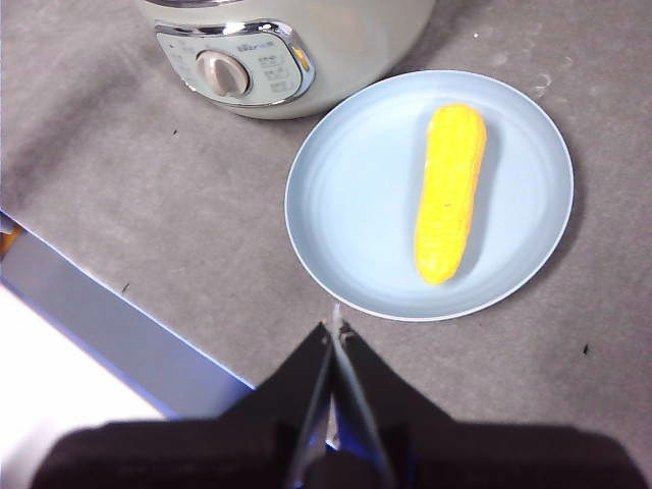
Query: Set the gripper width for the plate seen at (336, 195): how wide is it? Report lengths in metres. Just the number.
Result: 0.199
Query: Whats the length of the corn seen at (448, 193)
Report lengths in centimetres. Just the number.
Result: 12.9
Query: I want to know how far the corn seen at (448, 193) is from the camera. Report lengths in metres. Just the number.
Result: 0.301
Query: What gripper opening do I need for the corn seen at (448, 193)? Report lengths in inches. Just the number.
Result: 1.3
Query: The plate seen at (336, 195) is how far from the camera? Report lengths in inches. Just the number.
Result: 14.3
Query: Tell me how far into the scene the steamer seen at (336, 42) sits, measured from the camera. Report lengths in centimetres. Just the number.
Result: 32.7
